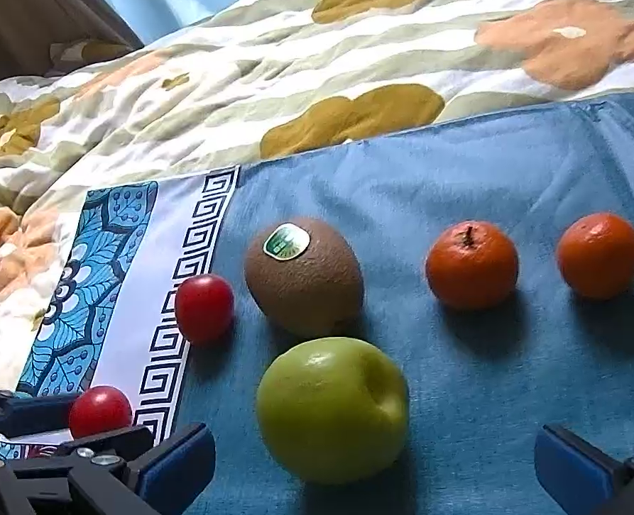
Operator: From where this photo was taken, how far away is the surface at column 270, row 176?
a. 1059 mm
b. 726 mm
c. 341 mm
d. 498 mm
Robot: c.
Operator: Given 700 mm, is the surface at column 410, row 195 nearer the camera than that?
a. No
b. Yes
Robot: b.
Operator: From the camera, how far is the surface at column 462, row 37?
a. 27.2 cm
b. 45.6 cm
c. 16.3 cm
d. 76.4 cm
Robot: d.
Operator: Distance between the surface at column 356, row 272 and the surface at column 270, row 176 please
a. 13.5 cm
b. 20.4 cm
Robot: a.
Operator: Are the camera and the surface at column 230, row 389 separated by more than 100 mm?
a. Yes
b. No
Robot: a.
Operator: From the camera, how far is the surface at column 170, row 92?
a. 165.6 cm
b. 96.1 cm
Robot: b.
